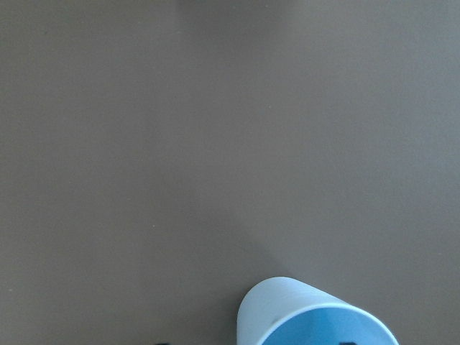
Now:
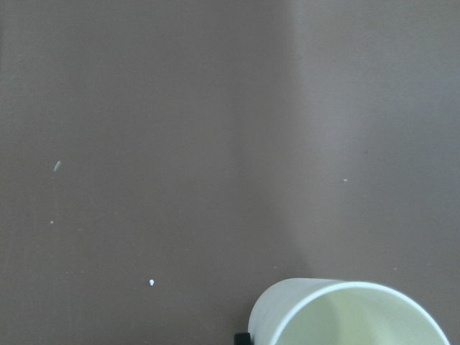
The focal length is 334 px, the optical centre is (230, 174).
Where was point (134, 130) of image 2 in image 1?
out of view
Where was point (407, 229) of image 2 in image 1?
out of view
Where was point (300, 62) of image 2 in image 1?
out of view
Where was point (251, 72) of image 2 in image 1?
out of view
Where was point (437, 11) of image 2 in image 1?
out of view
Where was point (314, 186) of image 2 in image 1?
out of view
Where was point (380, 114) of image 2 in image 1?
out of view
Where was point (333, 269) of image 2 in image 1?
out of view
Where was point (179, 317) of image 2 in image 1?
out of view
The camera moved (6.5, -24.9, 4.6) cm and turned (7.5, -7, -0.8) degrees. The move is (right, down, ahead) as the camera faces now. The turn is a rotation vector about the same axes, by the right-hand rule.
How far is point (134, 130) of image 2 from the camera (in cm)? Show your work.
In image 1: out of view, so can't triangulate
Depth ~ 22.6 cm
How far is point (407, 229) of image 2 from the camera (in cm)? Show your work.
In image 1: out of view, so can't triangulate
Depth ~ 21.3 cm
